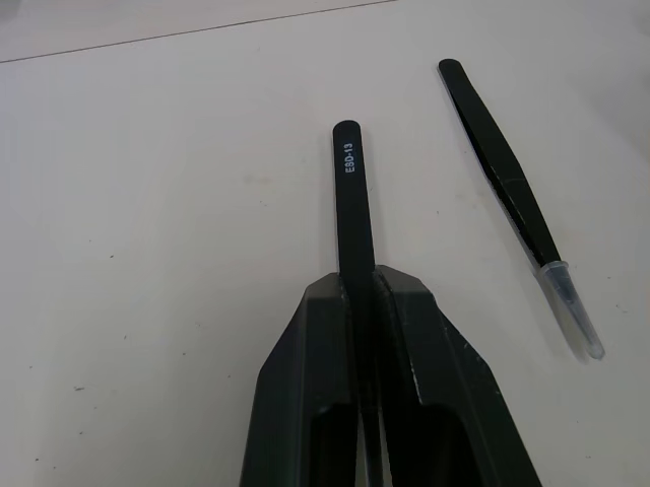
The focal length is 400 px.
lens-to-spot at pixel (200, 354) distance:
0.096 m
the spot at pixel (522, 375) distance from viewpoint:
0.090 m
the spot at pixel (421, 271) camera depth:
0.106 m
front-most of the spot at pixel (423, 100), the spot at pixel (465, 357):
The spot at pixel (465, 357)
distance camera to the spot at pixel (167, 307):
0.103 m
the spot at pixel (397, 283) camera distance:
0.083 m
